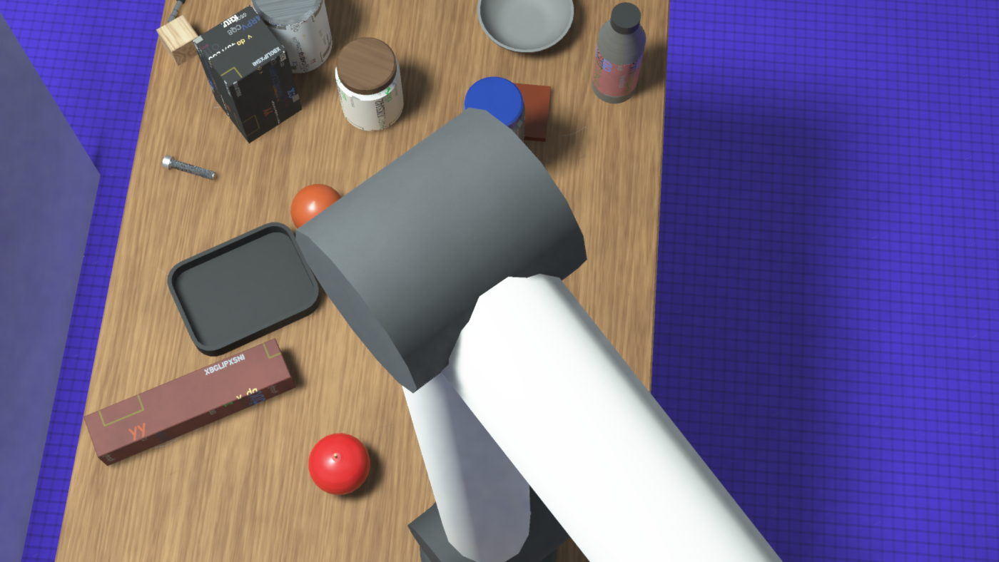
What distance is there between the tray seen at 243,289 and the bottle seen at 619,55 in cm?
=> 46 cm.
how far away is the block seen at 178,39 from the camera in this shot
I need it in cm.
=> 152 cm.
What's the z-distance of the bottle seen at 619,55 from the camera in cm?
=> 144 cm.
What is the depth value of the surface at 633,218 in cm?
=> 148 cm.
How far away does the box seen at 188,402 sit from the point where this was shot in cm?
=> 137 cm.
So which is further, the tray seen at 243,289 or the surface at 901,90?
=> The surface at 901,90.
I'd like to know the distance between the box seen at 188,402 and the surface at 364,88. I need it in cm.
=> 36 cm.
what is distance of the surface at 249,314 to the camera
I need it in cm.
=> 144 cm.
